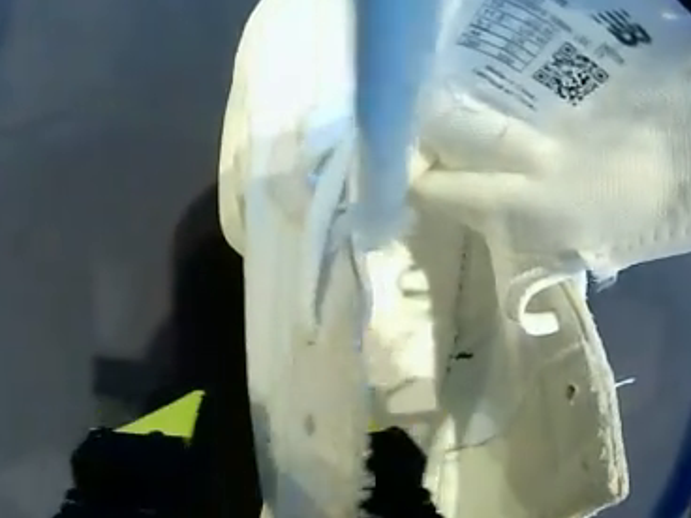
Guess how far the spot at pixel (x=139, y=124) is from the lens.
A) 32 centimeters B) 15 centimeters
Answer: B
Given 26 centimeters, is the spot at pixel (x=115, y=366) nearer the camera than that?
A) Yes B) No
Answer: A
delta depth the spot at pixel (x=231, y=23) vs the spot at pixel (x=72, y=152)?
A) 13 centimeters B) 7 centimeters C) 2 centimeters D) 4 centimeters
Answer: C
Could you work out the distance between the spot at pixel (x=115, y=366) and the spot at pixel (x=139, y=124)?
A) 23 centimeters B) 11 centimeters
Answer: B
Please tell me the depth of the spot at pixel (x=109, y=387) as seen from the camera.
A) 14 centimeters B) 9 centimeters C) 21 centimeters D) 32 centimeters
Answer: A
